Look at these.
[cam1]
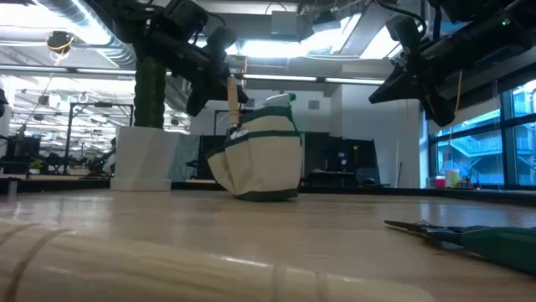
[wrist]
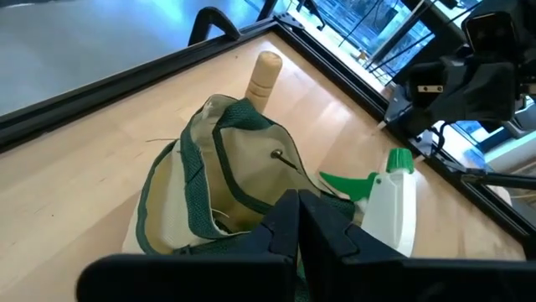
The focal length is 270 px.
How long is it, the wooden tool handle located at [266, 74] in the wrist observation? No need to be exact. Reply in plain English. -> Measured along its longest side, the wooden tool handle located at [266, 74] in the wrist observation is about 39 millimetres.
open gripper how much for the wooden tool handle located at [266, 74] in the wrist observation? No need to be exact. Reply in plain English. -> The wooden tool handle located at [266, 74] in the wrist observation is roughly 17 millimetres across.
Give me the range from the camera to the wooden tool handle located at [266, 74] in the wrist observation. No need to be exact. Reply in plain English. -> From the lens, the wooden tool handle located at [266, 74] in the wrist observation is about 189 millimetres away.
